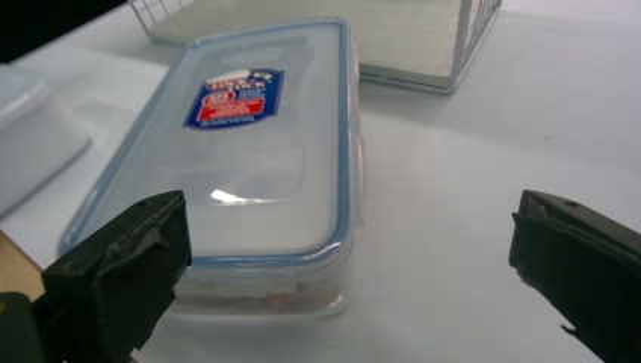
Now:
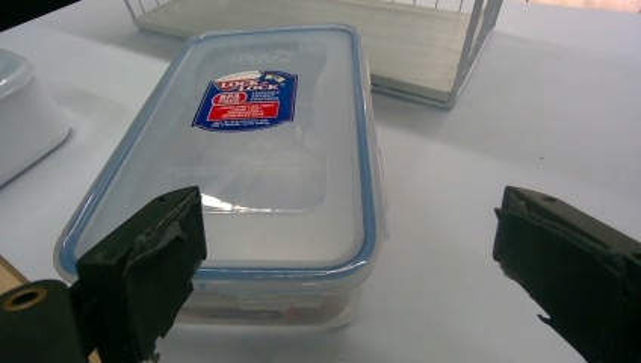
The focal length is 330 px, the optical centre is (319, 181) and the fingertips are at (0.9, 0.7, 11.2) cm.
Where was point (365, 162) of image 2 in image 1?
[343, 151]
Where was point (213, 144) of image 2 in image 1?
[202, 142]
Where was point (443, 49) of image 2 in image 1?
[444, 33]
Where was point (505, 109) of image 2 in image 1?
[510, 91]
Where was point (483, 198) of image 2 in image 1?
[484, 183]
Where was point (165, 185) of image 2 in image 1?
[156, 183]
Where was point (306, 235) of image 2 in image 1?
[283, 223]
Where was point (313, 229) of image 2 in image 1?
[290, 218]
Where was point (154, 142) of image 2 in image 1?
[150, 144]
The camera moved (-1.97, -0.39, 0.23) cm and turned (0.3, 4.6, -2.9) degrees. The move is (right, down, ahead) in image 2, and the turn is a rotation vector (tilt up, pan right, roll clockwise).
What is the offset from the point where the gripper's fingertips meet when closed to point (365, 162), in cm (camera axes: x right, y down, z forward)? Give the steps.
In image 1: (343, 151)
Lens distortion: small
With the camera's turn undone = (343, 151) rotated by (-0.3, -4.6, 2.9) degrees = (318, 153)
Parallax in x = 318 - 365 = -47 px
Pixels from centre = 318 - 319 = -1 px
Depth = (focal length * move right - pixels from centre * move ahead) / parallax = (330 * (-1.97) - (-1) * 0.23) / (-47) = (-650.1 - (-0.23)) / (-47) = -649.87 / (-47) = 13.8 cm
Right of the camera = (x - centre x) * depth / focal length = (365 - 319) * 13.8 / 330 = 1.9 cm
Down from the camera = (y - centre y) * depth / focal length = (162 - 181) * 13.8 / 330 = -0.8 cm
From the fingertips = (right, down, depth) - fingertips = (1.9, -0.8, 13.8) - (0.9, 0.7, 11.2) = (1.0, -1.5, 2.6) cm
Would closing now pinch that exact spot? no
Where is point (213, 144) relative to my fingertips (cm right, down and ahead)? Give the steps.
In image 1: (202, 142)
Lens distortion: small
With the camera's turn undone = (202, 142) rotated by (-0.3, -4.6, 2.9) degrees = (174, 136)
Parallax in x = 174 - 213 = -39 px
Pixels from centre = 174 - 319 = -145 px
Depth = (focal length * move right - pixels from centre * move ahead) / parallax = (330 * (-1.97) - (-145) * 0.23) / (-39) = (-650.1 - (-33.35)) / (-39) = -616.75 / (-39) = 15.8 cm
Right of the camera = (x - centre x) * depth / focal length = (213 - 319) * 15.8 / 330 = -5.1 cm
Down from the camera = (y - centre y) * depth / focal length = (144 - 181) * 15.8 / 330 = -1.8 cm
From the fingertips = (right, down, depth) - fingertips = (-5.1, -1.8, 15.8) - (0.9, 0.7, 11.2) = (-6.0, -2.5, 4.6) cm
Would closing now pinch that exact spot? no
